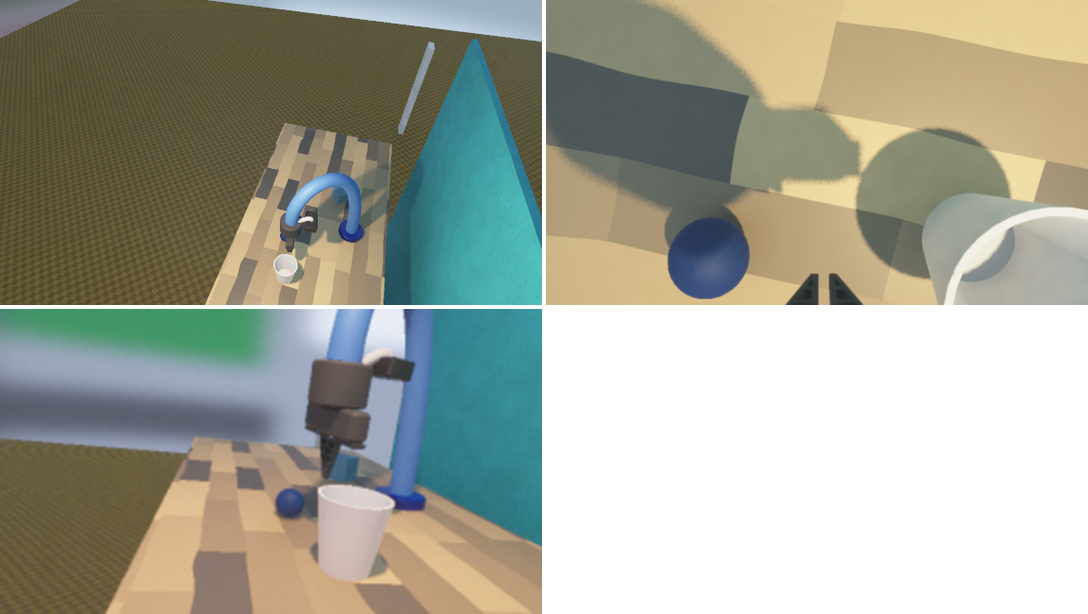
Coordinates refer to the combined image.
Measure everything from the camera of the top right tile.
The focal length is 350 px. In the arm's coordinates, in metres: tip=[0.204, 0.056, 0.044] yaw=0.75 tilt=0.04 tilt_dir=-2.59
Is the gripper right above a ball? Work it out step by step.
Ball: pixel (708, 258)
Spot straight below the gripper: (828, 221)
Error right in the image ≈ -0.058 m
Error up in the image ≈ -0.006 m
Image right, in the arm's axes = (cos(yaw), sin(yaw)) = (cos(0.75), sin(0.75)) = (0.732, 0.682)
Image up, in the arm's axes = (-sin(yaw), cos(yaw)) = (-0.682, 0.732)
Move = error right × image right + error up × image up = -0.058 × (0.732, 0.682) + (-0.006) × (-0.682, 0.732) = (-0.038, -0.044) m
New position = tip + move = (0.204, 0.056) + (-0.038, -0.044) = (0.166, 0.012) m
Length of the move = √((-0.038)² + (-0.044)²) = 0.058 m
Lined up (within 0.02 m)? 0.058 ≥ 0.02, so no
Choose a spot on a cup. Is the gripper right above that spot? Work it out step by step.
Cup: pixel (1012, 257)
Spot straight below the gripper: (828, 221)
Error right in the image ≈ 0.104 m
Error up in the image ≈ -0.019 m
Image right, in the arm's axes = (cos(yaw), sin(yaw)) = (cos(0.75), sin(0.75)) = (0.732, 0.682)
Image up, in the arm's axes = (-sin(yaw), cos(yaw)) = (-0.682, 0.732)
Move = error right × image right + error up × image up = 0.104 × (0.732, 0.682) + (-0.019) × (-0.682, 0.732) = (0.089, 0.057) m
New position = tip + move = (0.204, 0.056) + (0.089, 0.057) = (0.293, 0.113) m
Length of the move = √(0.089² + 0.057²) = 0.106 m
Lined up (within 0.02 m)? 0.106 ≥ 0.02, so no
